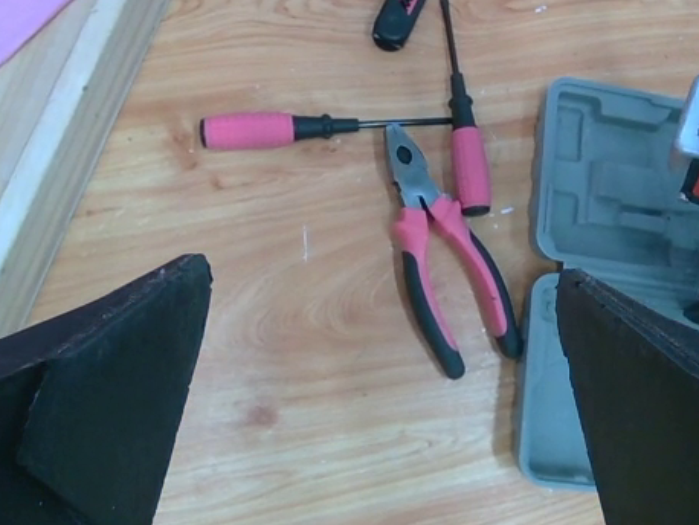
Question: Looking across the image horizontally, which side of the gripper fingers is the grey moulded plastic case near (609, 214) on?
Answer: right

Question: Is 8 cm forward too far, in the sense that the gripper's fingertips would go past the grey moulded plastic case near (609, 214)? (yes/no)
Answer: no

